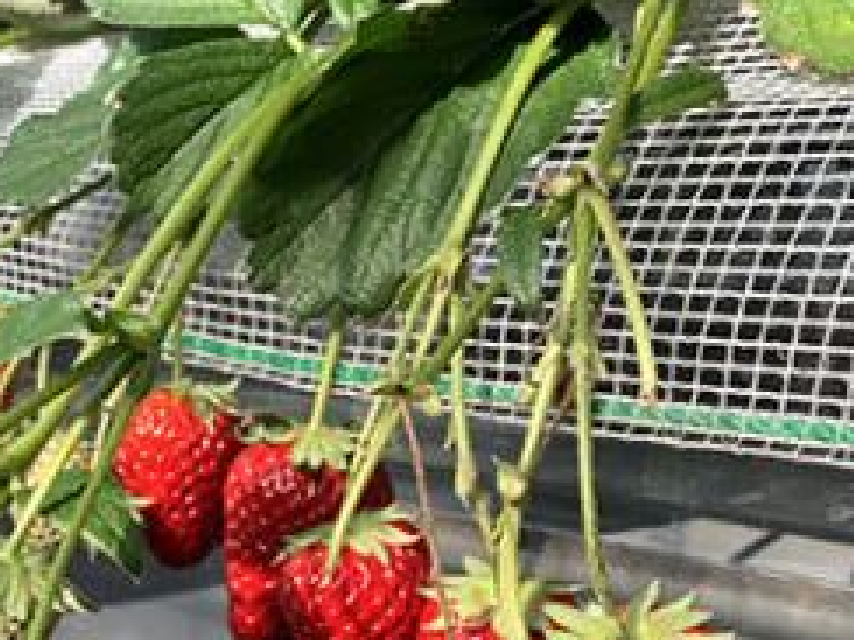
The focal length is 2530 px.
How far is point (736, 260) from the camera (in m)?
0.541
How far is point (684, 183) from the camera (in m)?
0.549
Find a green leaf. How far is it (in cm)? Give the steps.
Pixel: (404, 159)
Endpoints: (257, 285), (596, 22)
Span in pixels = √((596 − 257)² + (285 − 22)²) = 429 px
Physical span ≈ 9.7 cm
Distance = focal length × physical span / span in pixels = 2530 × 9.7 / 429 = 57.2 cm
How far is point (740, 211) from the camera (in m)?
0.541
